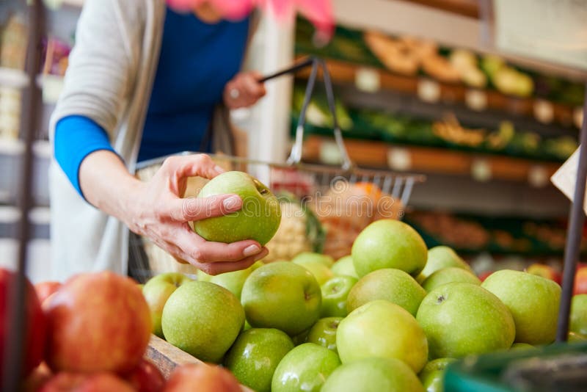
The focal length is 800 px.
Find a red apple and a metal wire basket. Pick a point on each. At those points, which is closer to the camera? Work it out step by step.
Red apple: pixel (97, 324), depth ~ 58.7 cm
Metal wire basket: pixel (301, 199), depth ~ 116.4 cm
Depths: 58.7 < 116.4
Answer: red apple
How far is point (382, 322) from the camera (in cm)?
67.3
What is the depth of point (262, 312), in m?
0.755
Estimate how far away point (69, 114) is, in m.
0.888
